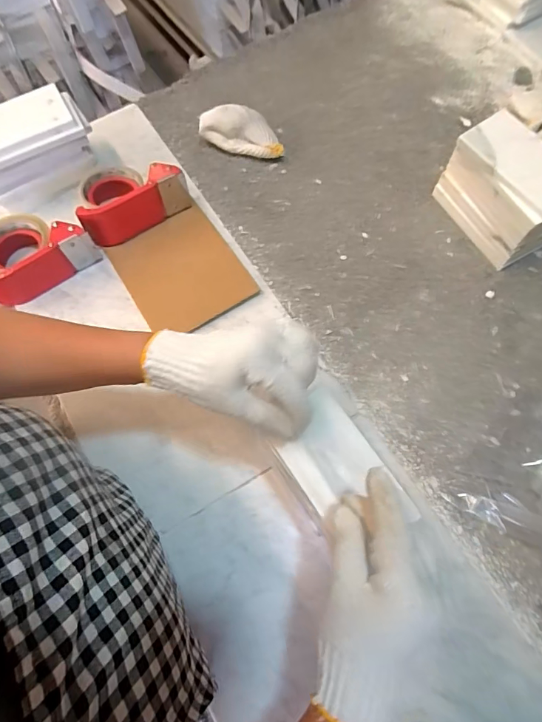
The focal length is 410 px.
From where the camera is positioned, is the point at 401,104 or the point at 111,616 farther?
the point at 401,104

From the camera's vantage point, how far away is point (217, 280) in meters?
0.58

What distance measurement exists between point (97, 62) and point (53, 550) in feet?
4.91

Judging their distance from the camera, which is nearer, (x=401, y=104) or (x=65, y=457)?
(x=65, y=457)

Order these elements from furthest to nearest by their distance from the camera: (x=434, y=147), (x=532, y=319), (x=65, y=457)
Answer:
(x=434, y=147), (x=532, y=319), (x=65, y=457)

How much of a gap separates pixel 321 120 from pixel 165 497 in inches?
24.05

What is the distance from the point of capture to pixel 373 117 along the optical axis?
69.0 cm

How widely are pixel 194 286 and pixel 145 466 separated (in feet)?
0.86

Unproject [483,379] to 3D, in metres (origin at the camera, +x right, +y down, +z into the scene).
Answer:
(0.261, 0.026, 0.527)

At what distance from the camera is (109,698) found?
168 millimetres

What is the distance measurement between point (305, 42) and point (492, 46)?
316 millimetres

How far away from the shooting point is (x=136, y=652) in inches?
7.47

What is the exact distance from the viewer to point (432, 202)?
2.076 ft

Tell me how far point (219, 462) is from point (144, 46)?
2.28 metres

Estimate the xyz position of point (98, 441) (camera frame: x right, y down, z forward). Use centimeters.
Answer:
(-20.2, 9.5, 46.4)

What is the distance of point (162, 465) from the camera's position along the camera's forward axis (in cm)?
46.4

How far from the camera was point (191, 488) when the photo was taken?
1.502 ft

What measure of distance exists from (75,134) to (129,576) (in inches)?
22.18

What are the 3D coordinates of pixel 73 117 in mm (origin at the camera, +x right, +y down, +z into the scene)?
(-258, -313, 549)

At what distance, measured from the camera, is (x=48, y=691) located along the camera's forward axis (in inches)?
5.92

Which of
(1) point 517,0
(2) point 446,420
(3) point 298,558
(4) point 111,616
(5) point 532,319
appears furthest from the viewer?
(1) point 517,0

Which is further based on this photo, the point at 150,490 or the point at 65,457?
the point at 150,490

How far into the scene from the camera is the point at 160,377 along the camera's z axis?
33.5 cm
